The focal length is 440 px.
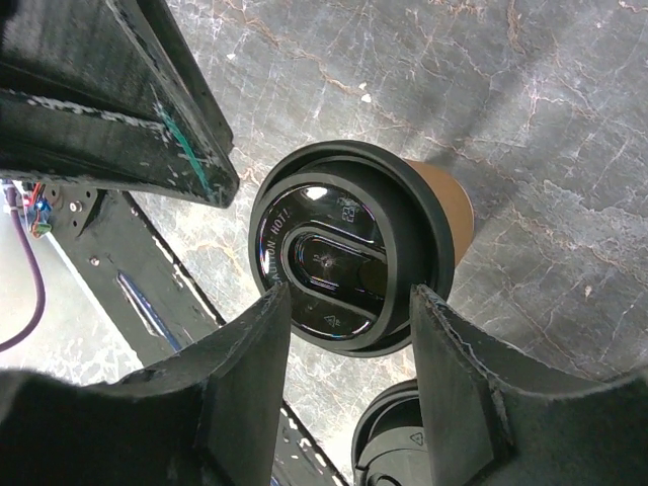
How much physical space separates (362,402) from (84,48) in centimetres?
26.4

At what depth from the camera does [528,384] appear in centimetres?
6.6

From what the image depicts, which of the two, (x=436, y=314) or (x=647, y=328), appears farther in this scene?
(x=647, y=328)

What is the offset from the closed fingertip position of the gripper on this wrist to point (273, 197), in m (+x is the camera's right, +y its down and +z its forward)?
(-0.027, -0.034, 0.016)

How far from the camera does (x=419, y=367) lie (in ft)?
0.391

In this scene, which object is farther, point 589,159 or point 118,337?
point 118,337

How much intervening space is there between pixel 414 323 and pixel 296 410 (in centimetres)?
24.1

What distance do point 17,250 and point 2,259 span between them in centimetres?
4.2

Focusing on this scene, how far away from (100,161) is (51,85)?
2.5cm

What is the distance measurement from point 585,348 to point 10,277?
0.596 metres

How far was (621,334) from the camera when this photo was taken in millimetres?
211

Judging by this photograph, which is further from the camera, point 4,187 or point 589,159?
point 4,187

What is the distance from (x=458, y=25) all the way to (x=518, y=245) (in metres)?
0.121

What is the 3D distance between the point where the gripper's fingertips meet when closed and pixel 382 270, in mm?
14

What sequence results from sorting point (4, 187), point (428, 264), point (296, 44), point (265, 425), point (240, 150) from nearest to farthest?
point (265, 425) < point (428, 264) < point (296, 44) < point (240, 150) < point (4, 187)

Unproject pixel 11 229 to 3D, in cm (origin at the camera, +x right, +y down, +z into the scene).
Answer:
(-35.0, -1.5, 51.5)

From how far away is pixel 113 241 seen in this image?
1.367ft

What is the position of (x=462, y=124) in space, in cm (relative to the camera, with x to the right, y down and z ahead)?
(7.6, -6.5, 23.4)

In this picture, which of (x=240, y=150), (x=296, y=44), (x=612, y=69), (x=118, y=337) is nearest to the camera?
(x=612, y=69)

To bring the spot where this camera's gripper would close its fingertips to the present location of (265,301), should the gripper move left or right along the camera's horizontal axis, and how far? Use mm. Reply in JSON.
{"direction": "left", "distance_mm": 25}

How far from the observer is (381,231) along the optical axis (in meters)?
0.144

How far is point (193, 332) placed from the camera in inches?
15.20

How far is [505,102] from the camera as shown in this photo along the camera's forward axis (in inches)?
8.66

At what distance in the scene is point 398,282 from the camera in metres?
0.144

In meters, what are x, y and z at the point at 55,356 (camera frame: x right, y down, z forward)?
(-0.306, 0.130, 0.518)

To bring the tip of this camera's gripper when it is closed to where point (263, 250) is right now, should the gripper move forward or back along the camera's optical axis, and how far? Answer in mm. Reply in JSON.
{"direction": "forward", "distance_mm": 28}

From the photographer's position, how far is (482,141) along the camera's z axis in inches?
9.06
